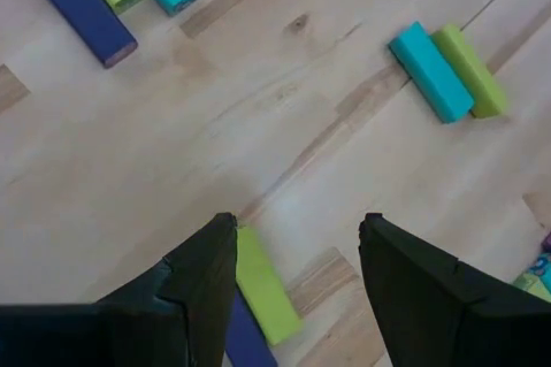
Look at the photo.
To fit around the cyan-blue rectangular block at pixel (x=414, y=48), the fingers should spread 2.6 cm.
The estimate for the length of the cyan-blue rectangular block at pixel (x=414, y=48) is 7.5 cm.
